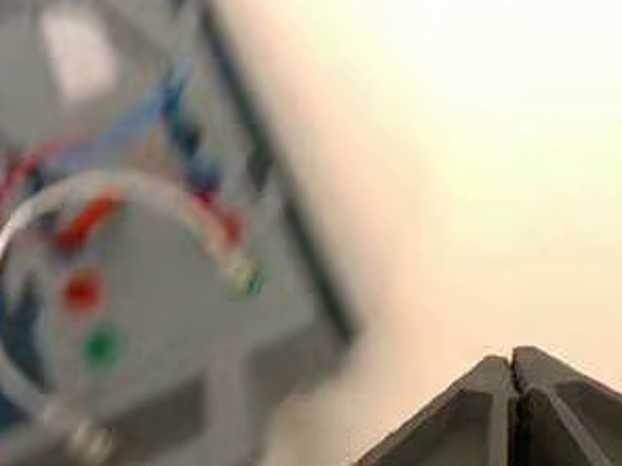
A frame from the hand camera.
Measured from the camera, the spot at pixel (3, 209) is 0.374 m away.
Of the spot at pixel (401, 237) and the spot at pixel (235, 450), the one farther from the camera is the spot at pixel (401, 237).
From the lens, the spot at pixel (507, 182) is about 0.417 m away.
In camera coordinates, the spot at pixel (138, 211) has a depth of 0.363 m.
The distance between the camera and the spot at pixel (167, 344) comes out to 0.337 m.
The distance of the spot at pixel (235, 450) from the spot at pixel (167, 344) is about 0.049 m.
